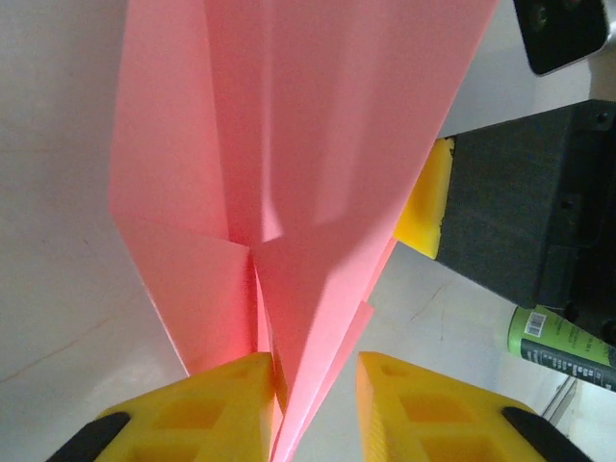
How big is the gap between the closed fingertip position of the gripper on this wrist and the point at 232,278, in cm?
3.3

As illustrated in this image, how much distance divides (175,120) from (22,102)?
31 mm

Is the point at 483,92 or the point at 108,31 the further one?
the point at 483,92

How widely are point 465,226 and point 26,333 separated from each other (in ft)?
0.364

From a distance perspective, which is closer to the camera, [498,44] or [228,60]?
[228,60]

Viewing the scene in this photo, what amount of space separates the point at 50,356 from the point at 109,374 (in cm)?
1.5

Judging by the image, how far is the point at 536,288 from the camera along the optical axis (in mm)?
108

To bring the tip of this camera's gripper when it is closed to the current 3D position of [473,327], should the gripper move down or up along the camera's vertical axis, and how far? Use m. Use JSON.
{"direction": "down", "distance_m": 0.032}

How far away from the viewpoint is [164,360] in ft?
0.344

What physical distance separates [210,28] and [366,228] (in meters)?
0.065

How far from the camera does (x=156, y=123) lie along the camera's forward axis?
0.304ft

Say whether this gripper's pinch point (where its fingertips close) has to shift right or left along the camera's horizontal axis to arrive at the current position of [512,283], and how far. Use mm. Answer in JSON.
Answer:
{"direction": "right", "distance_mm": 57}

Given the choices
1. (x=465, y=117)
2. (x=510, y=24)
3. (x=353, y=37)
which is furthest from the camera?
(x=510, y=24)

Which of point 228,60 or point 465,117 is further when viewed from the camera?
point 465,117

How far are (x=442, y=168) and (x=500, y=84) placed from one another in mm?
168

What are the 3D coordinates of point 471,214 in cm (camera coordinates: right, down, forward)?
(4.6, -0.5, 10.6)

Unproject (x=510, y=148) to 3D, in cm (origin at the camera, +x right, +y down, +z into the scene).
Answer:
(5.5, -2.2, 10.3)

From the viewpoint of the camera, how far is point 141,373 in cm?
10.1

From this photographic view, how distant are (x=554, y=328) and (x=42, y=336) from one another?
1.085ft

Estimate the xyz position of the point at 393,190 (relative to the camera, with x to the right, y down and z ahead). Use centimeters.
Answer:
(1.9, -0.9, 8.7)

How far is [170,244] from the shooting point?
3.84 inches

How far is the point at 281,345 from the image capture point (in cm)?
8.5

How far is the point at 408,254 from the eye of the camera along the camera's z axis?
0.607 ft

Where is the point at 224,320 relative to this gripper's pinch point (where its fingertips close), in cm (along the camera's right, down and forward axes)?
(-2.5, -1.0, 1.1)

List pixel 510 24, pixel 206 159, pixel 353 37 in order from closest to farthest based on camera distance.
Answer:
pixel 353 37, pixel 206 159, pixel 510 24

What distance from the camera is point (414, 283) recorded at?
0.194m

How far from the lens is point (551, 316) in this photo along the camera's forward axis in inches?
11.73
